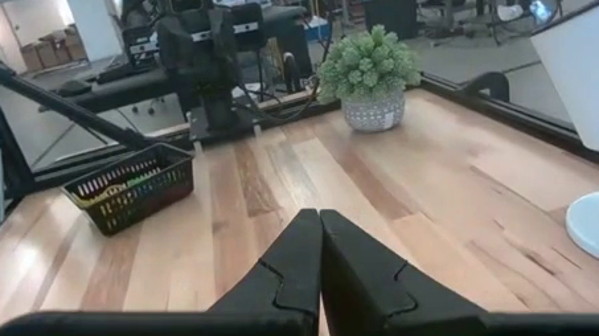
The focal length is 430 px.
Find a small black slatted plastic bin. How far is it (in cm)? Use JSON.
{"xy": [146, 181], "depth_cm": 53.8}
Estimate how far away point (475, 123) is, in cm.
59.2
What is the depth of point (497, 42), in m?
3.688
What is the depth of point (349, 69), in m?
0.601
